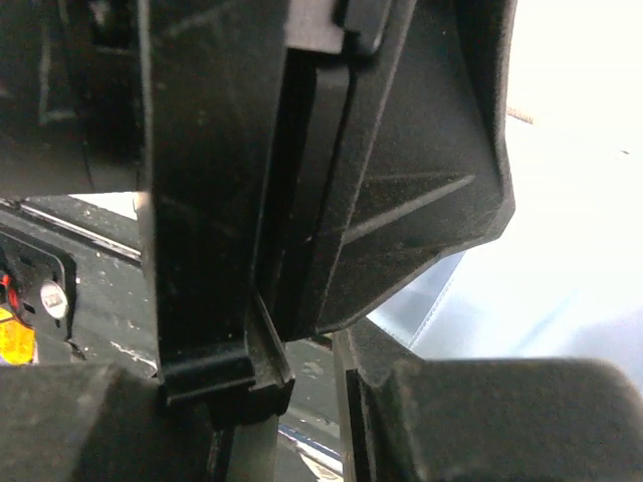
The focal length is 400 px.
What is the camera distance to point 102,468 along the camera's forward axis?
0.035 m

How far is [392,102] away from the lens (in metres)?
0.066

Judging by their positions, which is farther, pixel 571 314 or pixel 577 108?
pixel 571 314

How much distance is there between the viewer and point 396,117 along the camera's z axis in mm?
69

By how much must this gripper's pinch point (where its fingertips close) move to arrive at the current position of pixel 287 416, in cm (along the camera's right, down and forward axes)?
(-1.5, 7.8, 7.3)

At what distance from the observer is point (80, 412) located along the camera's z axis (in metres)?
0.032

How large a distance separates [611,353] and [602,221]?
0.061 meters

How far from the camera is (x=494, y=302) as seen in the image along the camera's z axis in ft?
0.565

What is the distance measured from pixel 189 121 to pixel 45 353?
0.374 m

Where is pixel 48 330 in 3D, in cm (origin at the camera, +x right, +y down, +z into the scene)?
(-21.4, 6.8, 30.3)

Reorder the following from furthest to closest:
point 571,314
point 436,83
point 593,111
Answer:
point 571,314 → point 593,111 → point 436,83

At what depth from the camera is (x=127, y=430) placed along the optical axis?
3.9 centimetres

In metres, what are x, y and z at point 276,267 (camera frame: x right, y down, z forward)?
(-0.007, 0.004, 0.057)

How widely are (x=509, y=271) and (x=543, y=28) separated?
0.296 ft

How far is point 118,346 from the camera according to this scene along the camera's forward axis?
274 millimetres

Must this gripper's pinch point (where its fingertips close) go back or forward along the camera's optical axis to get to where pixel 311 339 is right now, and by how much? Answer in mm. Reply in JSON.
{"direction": "forward", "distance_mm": 57}

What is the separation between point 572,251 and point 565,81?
61 millimetres

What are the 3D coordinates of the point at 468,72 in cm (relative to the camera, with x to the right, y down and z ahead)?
(2.6, -3.1, 7.0)

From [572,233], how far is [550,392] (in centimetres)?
13.5

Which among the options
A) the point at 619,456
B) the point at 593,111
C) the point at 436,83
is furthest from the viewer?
the point at 593,111

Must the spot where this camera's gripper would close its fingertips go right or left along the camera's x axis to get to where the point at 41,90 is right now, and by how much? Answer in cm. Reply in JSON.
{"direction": "left", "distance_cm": 1.9}

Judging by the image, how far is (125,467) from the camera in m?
0.039

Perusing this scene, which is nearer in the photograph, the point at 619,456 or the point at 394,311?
the point at 619,456

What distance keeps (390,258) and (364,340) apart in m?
0.020

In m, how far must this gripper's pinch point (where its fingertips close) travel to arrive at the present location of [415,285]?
0.054

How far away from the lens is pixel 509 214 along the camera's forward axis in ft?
0.367

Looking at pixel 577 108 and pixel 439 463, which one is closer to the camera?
pixel 439 463
